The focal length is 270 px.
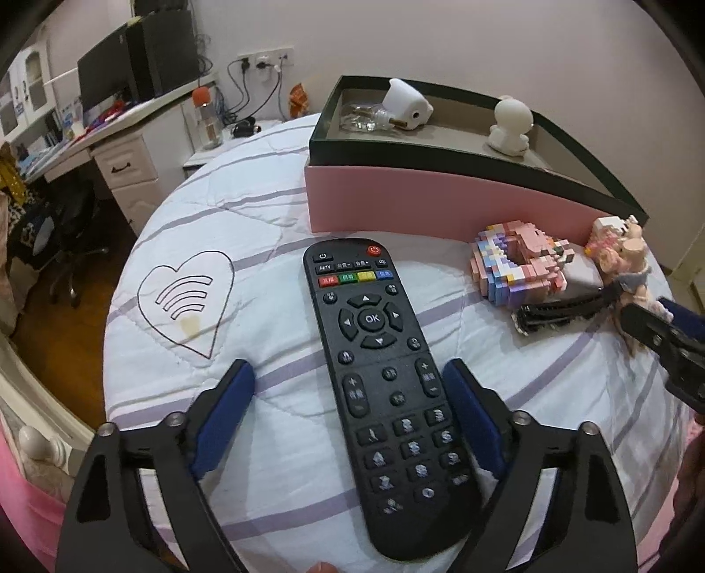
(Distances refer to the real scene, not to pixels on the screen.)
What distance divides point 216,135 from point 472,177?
105.9 cm

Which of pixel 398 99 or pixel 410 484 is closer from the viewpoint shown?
pixel 410 484

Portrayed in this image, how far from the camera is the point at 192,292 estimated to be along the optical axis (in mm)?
131

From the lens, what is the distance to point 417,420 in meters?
0.088

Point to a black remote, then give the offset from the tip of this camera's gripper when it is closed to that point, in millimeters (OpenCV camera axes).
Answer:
(388, 384), offset (16, 1, -33)

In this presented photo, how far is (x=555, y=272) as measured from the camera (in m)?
0.109

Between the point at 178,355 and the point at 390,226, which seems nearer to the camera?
the point at 178,355

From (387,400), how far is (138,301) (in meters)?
0.146

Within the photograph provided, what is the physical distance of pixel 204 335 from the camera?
0.117 meters

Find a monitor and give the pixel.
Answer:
(115, 75)

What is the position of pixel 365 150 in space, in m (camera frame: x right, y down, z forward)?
(0.010, -0.068, 0.120)

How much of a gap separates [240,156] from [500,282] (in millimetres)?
241

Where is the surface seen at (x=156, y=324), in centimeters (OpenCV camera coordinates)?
(-10.1, 1.8, 11.9)

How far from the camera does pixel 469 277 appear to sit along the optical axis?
5.54 inches

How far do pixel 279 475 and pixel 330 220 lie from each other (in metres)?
0.132

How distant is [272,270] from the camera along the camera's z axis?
0.463 ft

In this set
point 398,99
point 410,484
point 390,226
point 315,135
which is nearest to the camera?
point 410,484

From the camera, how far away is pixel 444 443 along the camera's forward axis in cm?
8.2

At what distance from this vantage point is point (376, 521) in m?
0.065
